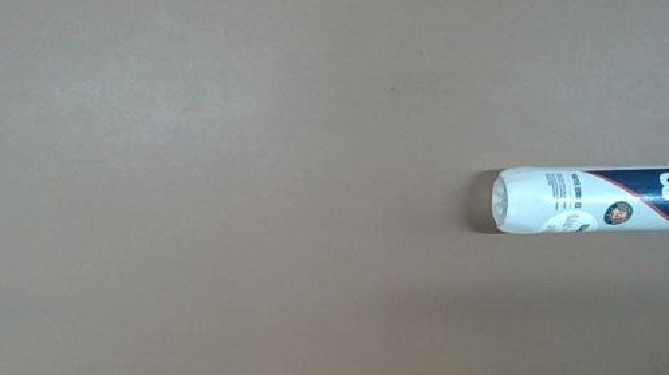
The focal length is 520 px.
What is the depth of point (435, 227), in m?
0.64
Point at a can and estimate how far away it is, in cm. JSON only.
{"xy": [633, 198], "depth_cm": 55.2}
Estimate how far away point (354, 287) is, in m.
0.65
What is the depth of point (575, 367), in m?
0.67
